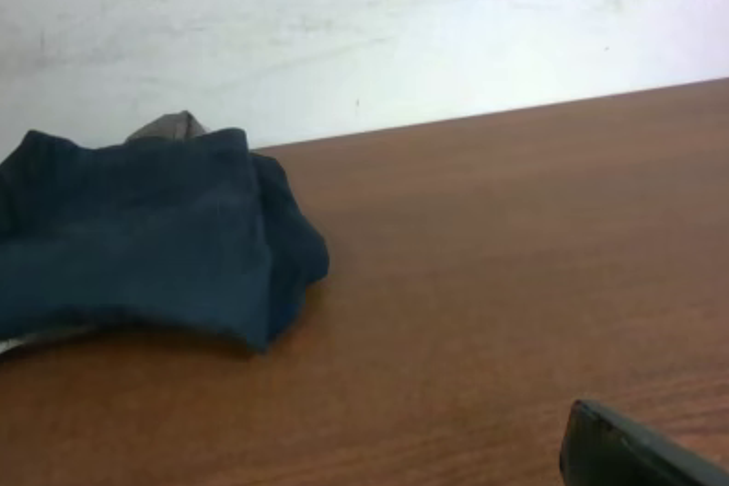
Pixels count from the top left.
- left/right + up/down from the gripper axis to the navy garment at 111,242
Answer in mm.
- 111 mm left, 113 mm down
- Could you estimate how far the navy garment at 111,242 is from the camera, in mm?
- 397 mm
